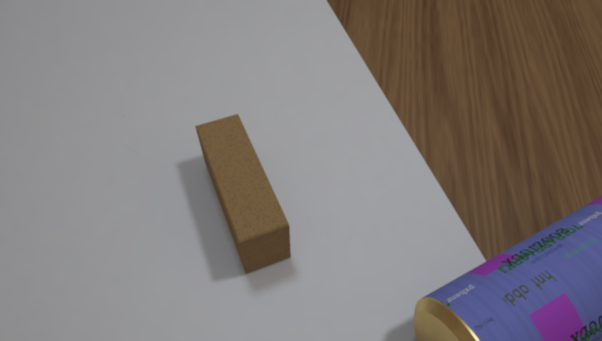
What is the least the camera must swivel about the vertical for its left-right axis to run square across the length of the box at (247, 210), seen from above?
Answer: about 22°
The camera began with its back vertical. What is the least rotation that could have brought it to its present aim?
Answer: about 52°
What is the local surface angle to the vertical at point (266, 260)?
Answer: about 0°
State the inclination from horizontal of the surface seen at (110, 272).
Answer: about 0°
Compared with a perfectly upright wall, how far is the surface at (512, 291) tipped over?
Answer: about 78°
